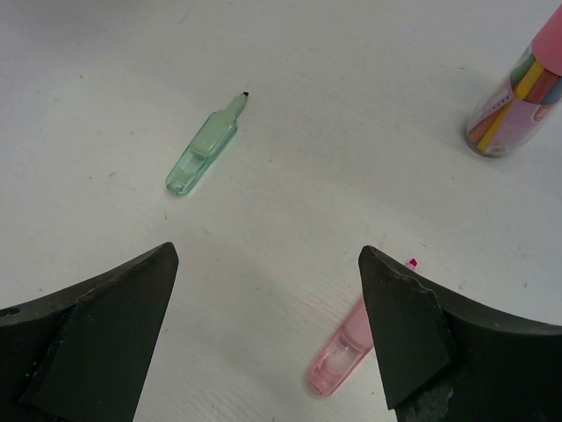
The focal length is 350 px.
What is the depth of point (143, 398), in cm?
23.0
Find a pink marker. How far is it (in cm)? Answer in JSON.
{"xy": [342, 355], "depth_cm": 23.2}
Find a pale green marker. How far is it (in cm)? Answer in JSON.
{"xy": [204, 148], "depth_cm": 29.2}
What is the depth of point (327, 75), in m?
0.34
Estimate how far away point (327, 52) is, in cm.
34.7
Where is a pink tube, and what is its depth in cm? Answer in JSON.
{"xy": [519, 88], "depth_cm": 23.6}
